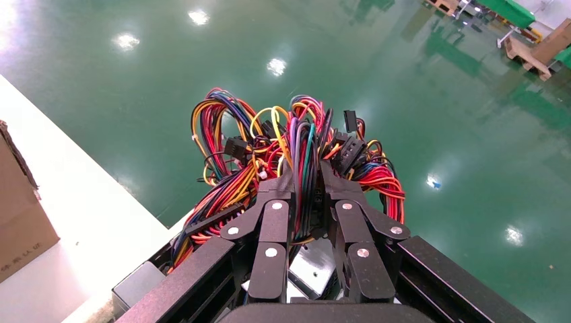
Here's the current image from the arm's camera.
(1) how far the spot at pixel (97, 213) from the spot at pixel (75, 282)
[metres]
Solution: 0.113 metres.
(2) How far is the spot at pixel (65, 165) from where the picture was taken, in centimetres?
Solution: 52.7 centimetres.
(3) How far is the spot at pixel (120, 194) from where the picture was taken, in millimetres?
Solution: 534 millimetres.
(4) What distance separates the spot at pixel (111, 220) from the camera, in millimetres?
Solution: 506 millimetres.
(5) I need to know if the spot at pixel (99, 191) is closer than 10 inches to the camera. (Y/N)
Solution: N.
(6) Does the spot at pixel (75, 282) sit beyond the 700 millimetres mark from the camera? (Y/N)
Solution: N.
